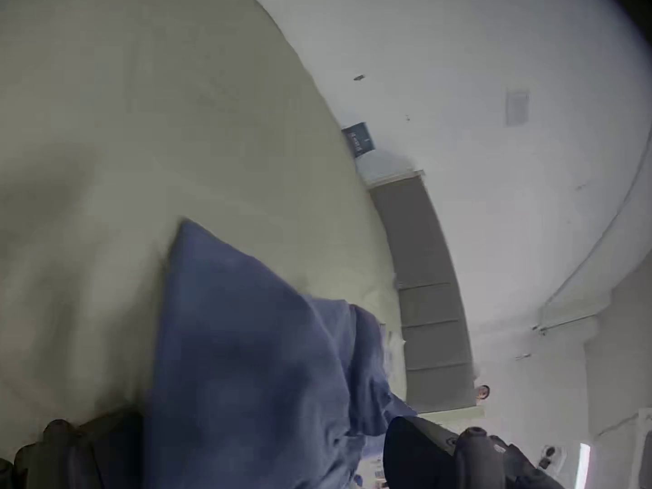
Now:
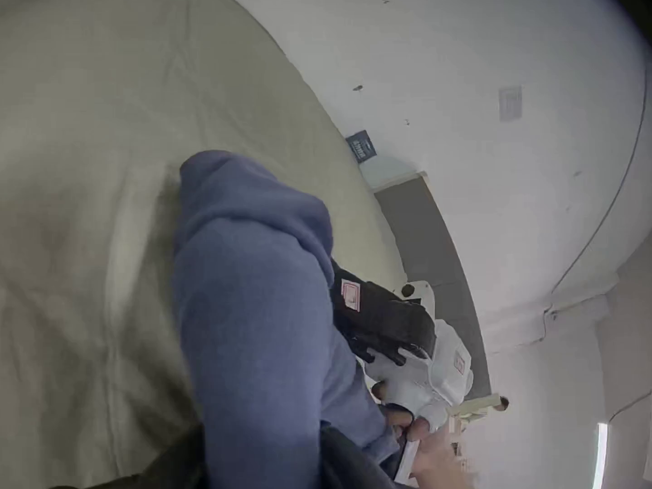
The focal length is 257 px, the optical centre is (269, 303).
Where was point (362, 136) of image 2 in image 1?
[360, 128]
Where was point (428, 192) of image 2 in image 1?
[424, 192]
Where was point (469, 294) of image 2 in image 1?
[461, 298]
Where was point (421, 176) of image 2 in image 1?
[418, 174]
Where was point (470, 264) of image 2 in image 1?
[463, 273]
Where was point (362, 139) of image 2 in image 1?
[360, 132]
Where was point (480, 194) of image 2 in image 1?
[478, 200]
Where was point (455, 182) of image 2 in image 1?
[454, 186]
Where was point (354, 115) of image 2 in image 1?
[355, 108]
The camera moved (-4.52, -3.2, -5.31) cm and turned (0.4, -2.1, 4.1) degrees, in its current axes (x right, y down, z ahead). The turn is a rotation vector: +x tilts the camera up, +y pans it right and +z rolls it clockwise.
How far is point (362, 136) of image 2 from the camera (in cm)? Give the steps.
Match in image 1: (360, 128)
Lens distortion: too large to triangulate
Depth by eye ≈ 102.0 cm
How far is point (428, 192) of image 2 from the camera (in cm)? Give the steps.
Match in image 1: (424, 192)
Lens distortion: too large to triangulate
Depth by eye ≈ 108.0 cm
